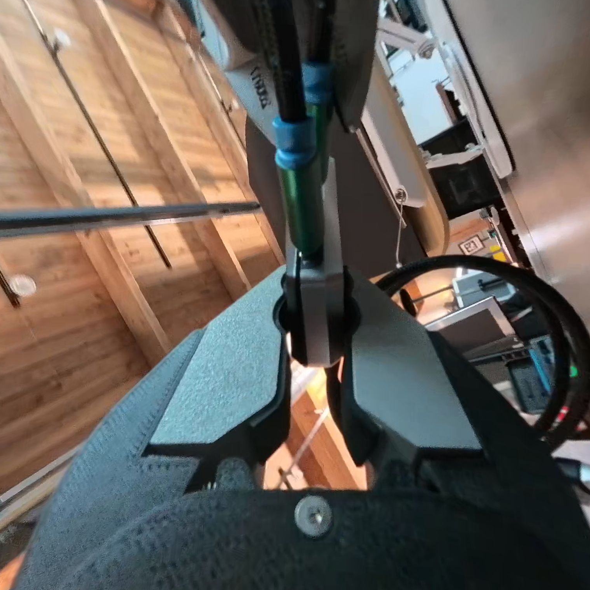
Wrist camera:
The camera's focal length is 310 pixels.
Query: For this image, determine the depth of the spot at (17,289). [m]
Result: Roughly 2.09 metres from the viewpoint.
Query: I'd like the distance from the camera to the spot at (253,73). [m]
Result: About 0.11 metres.
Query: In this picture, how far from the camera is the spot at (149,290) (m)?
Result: The camera is 3.02 metres from the spot at (149,290).
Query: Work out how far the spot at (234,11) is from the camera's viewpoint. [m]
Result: Close to 0.10 metres.
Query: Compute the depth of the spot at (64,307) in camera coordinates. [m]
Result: It's roughly 2.46 metres from the lens.
